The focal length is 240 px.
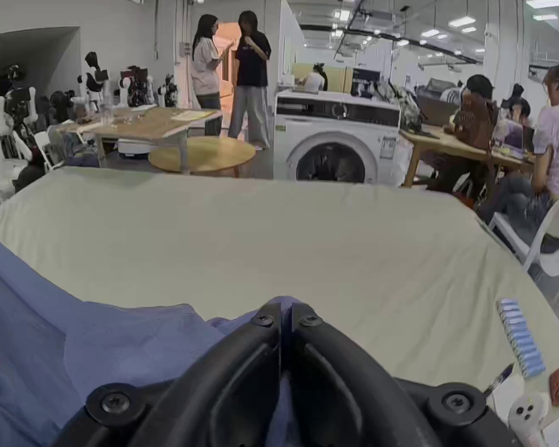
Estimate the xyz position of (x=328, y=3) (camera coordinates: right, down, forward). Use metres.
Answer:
(1.464, -6.606, 5.080)

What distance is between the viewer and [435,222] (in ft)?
2.111

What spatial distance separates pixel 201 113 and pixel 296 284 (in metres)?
1.045

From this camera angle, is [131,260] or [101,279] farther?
[131,260]

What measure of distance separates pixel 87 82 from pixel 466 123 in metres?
4.105

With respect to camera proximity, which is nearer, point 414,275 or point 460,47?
point 414,275

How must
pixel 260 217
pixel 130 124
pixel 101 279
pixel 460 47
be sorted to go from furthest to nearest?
pixel 460 47 → pixel 130 124 → pixel 260 217 → pixel 101 279

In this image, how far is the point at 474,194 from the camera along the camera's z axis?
4.836 ft

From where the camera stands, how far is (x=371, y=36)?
5375 mm

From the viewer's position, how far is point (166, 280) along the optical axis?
1.432 ft

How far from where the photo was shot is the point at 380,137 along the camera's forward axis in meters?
0.985

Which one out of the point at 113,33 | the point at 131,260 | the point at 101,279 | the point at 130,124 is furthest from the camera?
the point at 113,33

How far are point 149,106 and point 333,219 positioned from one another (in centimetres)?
151.0

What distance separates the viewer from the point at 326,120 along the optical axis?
38.70 inches

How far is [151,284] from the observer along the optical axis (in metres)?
0.425

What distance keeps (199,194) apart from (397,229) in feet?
2.011

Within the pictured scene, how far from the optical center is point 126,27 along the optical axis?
3.295 metres

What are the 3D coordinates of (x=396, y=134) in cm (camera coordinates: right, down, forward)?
(54.2, -40.2, 96.5)

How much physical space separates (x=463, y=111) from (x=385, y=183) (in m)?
0.594

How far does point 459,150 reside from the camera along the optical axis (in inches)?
35.06

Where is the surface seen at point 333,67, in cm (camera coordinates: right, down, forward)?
(151.5, -432.2, 563.5)

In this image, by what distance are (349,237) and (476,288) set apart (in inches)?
13.36

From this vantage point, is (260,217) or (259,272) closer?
(259,272)
